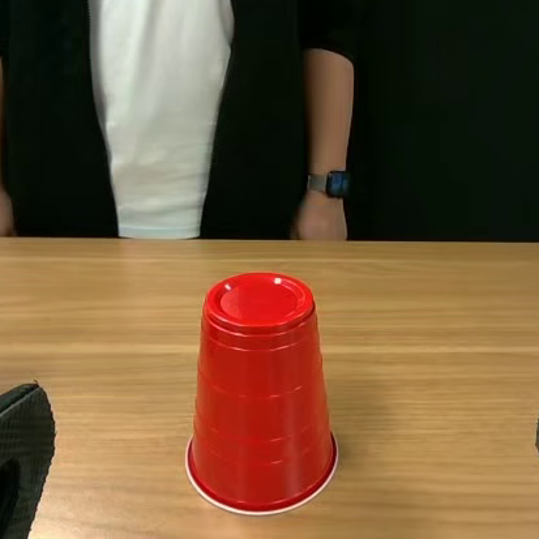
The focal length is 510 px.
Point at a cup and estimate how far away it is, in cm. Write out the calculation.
Position in the image: (262, 453)
Edge pixels: (262, 273), (262, 514)
Size in the image = 514 - 273 = 241 px
Real size ≈ 13.9 cm
Depth = focal length * real size / size in the image = 510 * 13.9 / 241 = 29.4 cm
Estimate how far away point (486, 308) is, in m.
0.50
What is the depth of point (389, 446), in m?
0.33
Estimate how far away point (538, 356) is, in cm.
42.5
